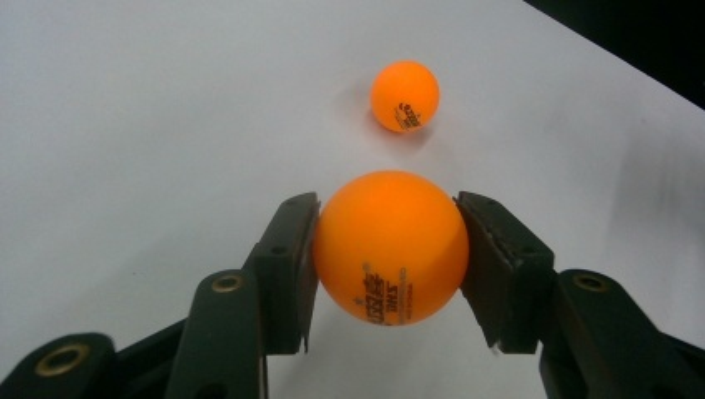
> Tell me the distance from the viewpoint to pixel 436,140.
Around 22.8cm.
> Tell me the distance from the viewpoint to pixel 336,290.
Around 7.6cm.
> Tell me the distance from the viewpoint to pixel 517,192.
Around 22.3cm.
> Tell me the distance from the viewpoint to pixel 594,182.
Around 24.8cm.
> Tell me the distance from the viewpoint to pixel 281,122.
Around 20.3cm.
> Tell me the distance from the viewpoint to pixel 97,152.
Around 16.5cm.
